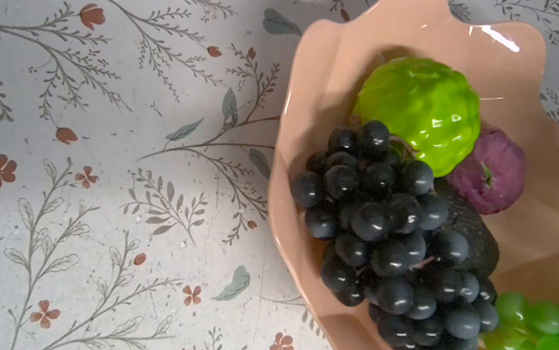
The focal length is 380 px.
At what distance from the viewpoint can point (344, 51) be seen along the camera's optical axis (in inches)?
9.98

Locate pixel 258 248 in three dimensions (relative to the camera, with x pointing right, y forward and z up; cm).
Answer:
(-1.6, 25.5, -4.6)

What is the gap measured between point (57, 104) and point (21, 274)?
0.309 feet

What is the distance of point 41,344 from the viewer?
0.193 m

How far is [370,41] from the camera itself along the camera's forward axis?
0.266m

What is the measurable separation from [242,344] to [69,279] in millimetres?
111

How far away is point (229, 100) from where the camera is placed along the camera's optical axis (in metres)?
0.264

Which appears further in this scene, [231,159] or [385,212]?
[231,159]

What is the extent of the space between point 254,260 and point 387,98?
125mm

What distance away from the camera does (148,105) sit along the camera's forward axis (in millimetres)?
240

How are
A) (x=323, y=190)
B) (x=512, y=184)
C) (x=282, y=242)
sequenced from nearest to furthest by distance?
(x=282, y=242), (x=323, y=190), (x=512, y=184)

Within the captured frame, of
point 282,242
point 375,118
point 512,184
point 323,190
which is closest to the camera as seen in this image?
point 282,242

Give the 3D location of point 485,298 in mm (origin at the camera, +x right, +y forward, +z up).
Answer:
(123, 247, -70)

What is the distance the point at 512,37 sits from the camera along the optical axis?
29.3cm

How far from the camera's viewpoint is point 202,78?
0.258m

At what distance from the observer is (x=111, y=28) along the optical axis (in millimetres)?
239

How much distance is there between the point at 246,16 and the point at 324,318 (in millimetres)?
198

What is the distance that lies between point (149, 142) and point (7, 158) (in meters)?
0.081

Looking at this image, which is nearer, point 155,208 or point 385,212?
point 385,212

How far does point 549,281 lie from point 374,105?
0.173 metres

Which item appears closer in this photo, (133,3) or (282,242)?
(282,242)

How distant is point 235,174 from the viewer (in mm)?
256

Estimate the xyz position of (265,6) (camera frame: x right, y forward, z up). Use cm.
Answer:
(-1.2, 28.8, 11.5)
